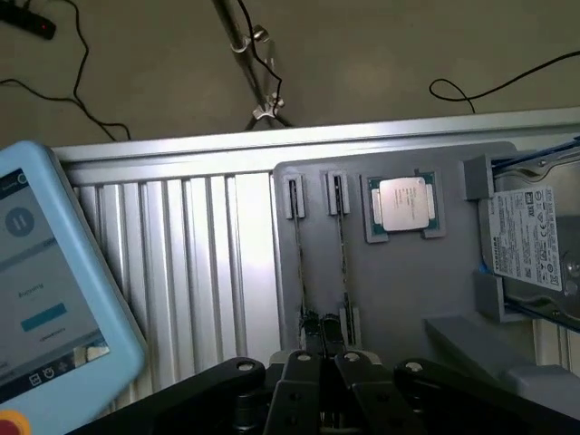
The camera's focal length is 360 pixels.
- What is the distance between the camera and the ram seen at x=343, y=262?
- 0.299 m.
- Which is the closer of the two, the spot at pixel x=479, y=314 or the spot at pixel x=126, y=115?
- The spot at pixel x=479, y=314.
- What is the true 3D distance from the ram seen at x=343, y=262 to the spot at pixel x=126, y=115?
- 1.146 m.
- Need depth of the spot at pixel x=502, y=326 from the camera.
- 0.294 m.
